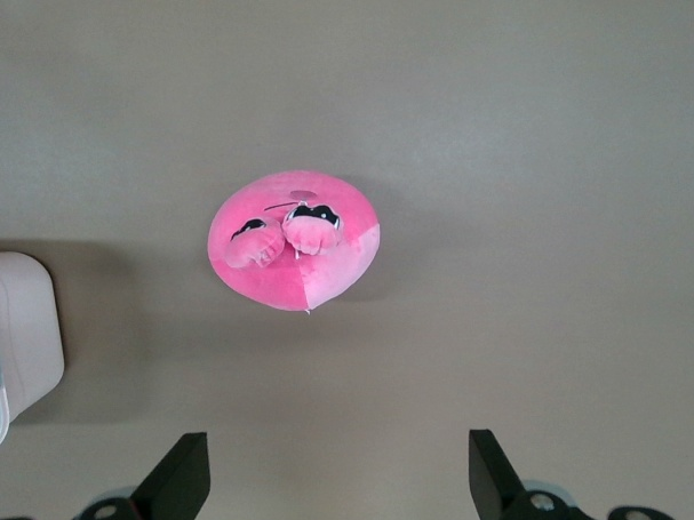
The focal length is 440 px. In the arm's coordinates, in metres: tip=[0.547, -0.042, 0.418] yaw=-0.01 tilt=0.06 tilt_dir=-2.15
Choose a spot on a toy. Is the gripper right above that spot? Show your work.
Toy: at (295, 239)
Where the gripper would land: (368, 267)
Offset right in the image ≈ -0.060 m
Offset up in the image ≈ 0.053 m
Image right, in the arm's axes = (cos(yaw), sin(yaw)) = (cos(-0.01), sin(-0.01)) = (1.000, -0.010)
Image up, in the arm's axes = (-sin(yaw), cos(yaw)) = (0.010, 1.000)
Move = offset right × image right + offset up × image up = -0.060 × (1.000, -0.010) + 0.053 × (0.010, 1.000) = (-0.059, 0.054) m
Target = tip + move = (0.547, -0.042) + (-0.059, 0.054) = (0.488, 0.012) m
Length of the move = √((-0.059)² + 0.054²) = 0.080 m
Lined up (within 0.02 m)? 0.080 ≥ 0.02, so no
